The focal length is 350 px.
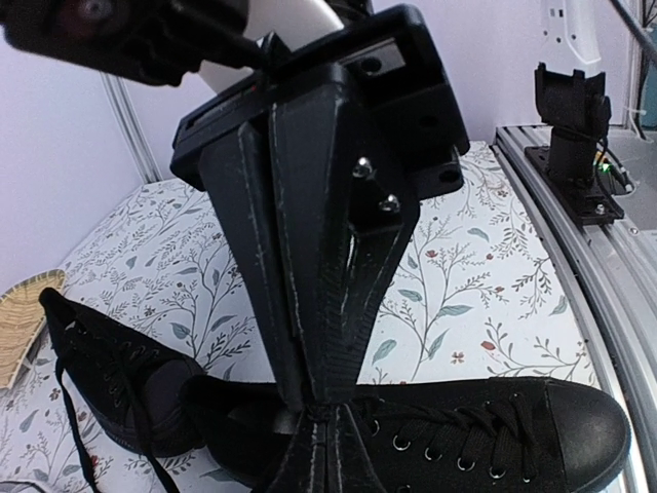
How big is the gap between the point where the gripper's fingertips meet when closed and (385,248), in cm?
5.7

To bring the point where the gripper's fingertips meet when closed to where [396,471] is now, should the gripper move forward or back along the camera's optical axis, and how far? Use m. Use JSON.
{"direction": "forward", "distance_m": 0.040}

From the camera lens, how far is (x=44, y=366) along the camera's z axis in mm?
295

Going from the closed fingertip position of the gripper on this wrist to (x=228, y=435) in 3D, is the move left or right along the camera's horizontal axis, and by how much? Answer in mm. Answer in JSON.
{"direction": "left", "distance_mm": 51}

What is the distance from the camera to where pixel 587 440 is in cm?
12.0

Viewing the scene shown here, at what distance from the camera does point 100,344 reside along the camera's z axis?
235mm

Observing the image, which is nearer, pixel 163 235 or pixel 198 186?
pixel 198 186

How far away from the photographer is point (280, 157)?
8.5cm

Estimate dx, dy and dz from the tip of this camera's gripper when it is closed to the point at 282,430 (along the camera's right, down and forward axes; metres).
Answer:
(-0.026, 0.062, 0.096)

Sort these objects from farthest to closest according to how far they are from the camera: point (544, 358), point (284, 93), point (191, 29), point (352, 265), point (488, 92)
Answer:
point (488, 92), point (544, 358), point (352, 265), point (284, 93), point (191, 29)

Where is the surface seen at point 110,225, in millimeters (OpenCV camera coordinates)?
(-397, -30, 563)

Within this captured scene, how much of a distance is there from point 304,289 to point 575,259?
0.33m

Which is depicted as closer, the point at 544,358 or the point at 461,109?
the point at 544,358

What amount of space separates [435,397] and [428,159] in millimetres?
122

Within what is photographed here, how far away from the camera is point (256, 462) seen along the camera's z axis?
0.15m

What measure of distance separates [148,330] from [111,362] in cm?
9.5

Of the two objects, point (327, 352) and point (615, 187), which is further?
point (615, 187)

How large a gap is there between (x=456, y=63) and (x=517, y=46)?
11.9 centimetres

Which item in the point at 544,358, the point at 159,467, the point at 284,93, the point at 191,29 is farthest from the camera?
the point at 544,358

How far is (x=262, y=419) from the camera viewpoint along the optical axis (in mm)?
189

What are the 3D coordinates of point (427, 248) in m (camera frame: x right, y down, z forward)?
(0.101, 0.006, 0.336)

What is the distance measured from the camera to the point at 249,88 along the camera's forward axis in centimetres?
10.5

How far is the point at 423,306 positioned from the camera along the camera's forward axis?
0.909 ft

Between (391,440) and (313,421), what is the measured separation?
8.3 cm

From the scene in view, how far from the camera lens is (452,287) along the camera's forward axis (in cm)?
28.8

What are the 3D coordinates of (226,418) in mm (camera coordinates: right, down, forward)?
(-50, 89, 156)

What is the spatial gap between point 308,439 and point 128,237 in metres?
0.53
